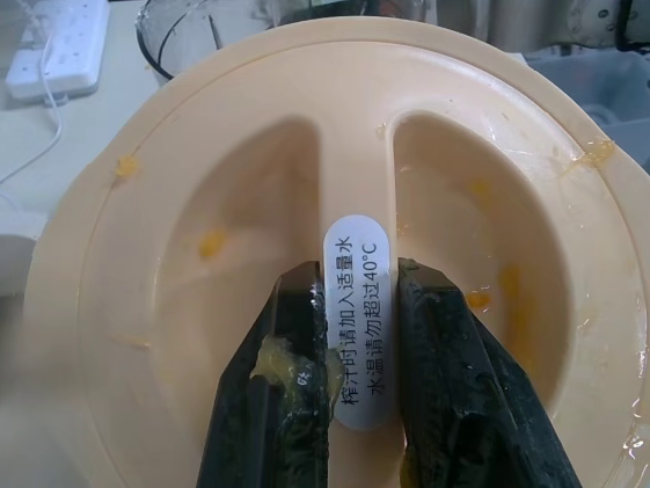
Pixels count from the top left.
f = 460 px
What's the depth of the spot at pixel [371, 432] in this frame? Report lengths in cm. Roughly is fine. Looks like 8 cm.
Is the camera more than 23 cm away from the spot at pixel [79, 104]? Yes.
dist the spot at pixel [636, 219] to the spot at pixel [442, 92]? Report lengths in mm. Around 54 mm, point to point.
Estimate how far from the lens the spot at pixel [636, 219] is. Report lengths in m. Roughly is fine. That's 0.11 m.
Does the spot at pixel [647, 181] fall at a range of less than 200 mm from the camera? Yes.
